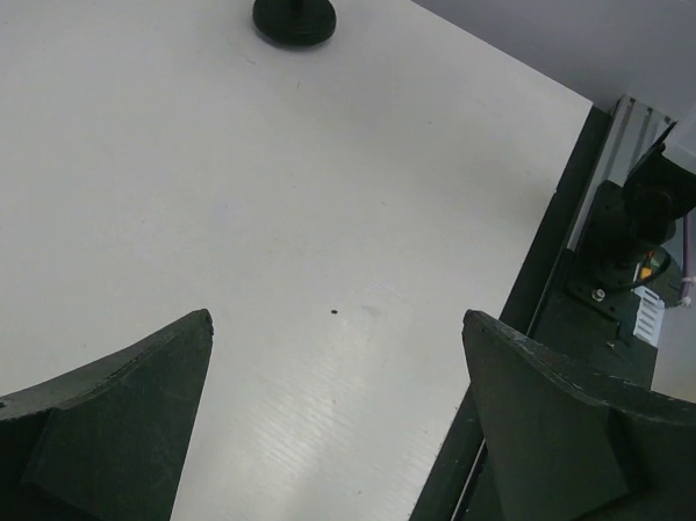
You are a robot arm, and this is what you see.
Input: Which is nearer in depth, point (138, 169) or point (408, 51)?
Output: Of point (138, 169) and point (408, 51), the shallower in depth is point (138, 169).
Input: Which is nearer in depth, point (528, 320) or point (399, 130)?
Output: Of point (528, 320) and point (399, 130), the shallower in depth is point (528, 320).
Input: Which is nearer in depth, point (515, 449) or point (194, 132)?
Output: Of point (515, 449) and point (194, 132), the shallower in depth is point (515, 449).
